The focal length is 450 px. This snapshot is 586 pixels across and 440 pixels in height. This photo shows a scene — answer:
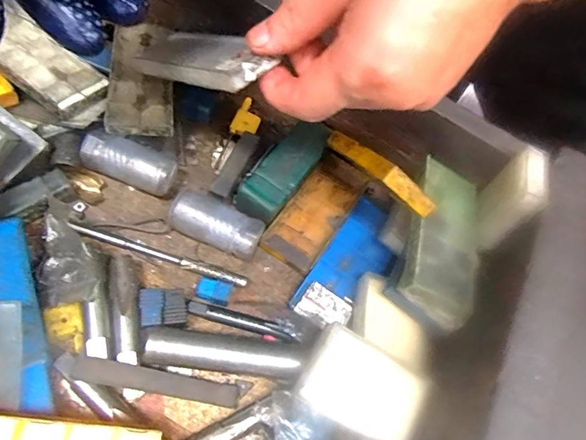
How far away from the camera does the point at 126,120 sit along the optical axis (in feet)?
0.929

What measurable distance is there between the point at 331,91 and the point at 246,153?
0.405ft

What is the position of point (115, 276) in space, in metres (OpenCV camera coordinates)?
(-0.099, 0.032, 0.255)

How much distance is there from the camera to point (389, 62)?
18.7 centimetres

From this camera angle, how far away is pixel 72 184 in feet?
0.910

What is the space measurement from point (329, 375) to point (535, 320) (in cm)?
9.7

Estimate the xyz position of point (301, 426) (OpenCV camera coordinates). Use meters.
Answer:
(0.004, 0.100, 0.218)

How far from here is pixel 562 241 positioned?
0.704 ft

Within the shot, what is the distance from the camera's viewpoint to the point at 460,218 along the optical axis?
0.876 feet

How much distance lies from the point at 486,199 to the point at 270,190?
0.135 metres

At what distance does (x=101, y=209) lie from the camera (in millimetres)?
282

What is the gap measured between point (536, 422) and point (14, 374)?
224mm

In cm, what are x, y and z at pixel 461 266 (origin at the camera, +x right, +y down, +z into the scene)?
(9.7, 2.7, 25.3)

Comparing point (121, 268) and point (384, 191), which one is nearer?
point (121, 268)

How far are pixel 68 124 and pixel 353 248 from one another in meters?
0.197

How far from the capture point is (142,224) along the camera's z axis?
28.3 centimetres

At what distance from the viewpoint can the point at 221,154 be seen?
0.319m

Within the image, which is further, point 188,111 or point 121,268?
point 188,111

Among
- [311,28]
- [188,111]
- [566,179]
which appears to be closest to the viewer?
[311,28]

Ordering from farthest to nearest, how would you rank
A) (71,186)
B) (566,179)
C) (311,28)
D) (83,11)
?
(71,186), (566,179), (311,28), (83,11)

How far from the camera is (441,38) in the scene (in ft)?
0.625

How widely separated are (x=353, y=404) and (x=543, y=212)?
0.137 metres

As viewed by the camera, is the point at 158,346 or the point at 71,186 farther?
the point at 71,186
